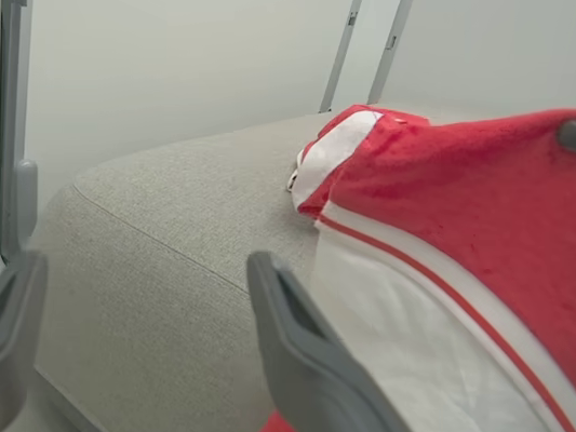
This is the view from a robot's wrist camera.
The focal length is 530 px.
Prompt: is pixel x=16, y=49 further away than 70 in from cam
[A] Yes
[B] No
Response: B

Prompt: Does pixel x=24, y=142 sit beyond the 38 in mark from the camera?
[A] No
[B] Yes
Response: A

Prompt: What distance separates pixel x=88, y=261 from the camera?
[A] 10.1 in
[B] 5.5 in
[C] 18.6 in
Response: C

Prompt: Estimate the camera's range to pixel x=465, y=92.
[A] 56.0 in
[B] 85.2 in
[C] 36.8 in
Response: A

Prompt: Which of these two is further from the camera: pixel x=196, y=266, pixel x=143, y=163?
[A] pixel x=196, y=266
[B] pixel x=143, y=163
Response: B

